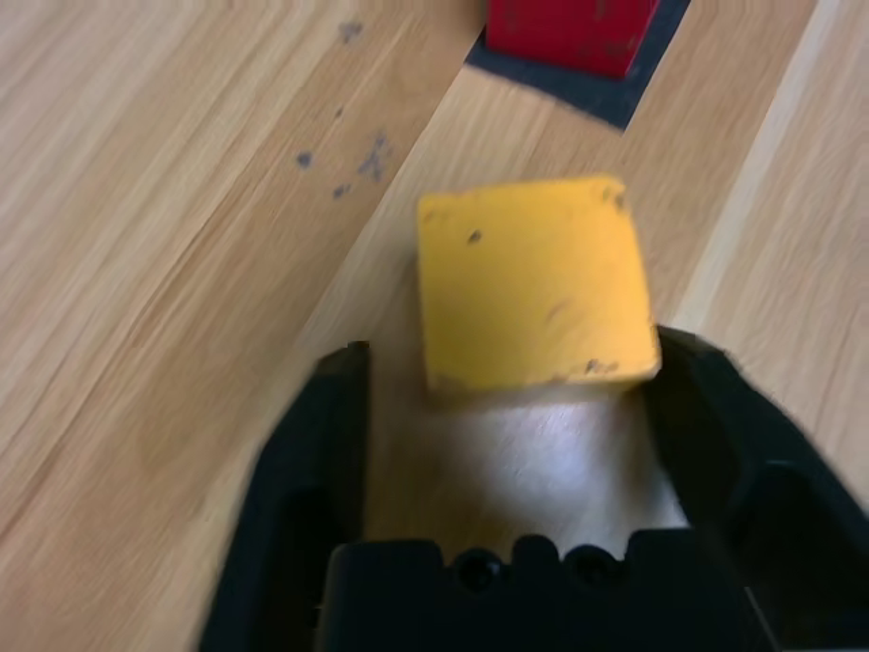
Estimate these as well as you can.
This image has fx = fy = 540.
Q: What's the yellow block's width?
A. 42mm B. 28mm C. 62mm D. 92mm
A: A
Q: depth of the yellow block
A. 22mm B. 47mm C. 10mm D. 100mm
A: D
